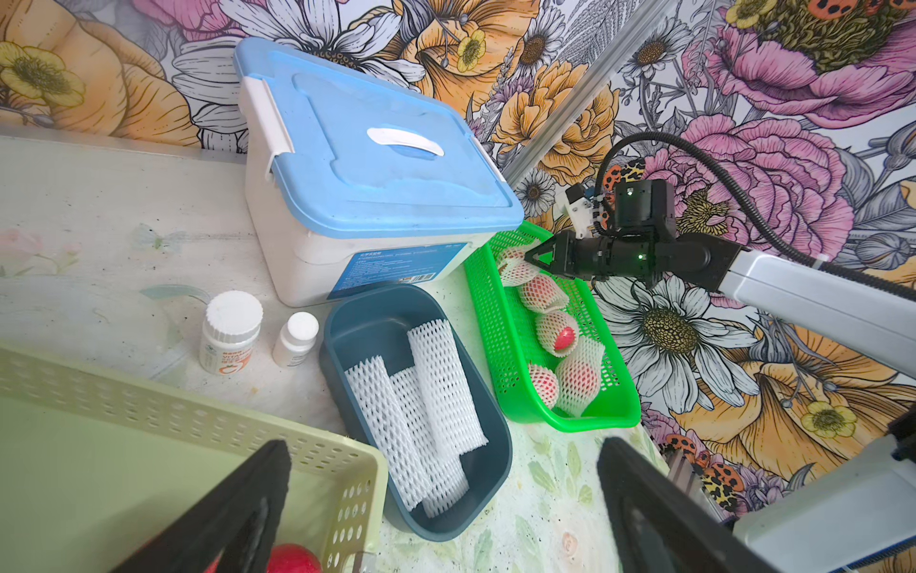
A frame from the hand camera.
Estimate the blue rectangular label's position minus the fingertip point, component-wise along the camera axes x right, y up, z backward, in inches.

(-2.2, 2.6, -12.9)

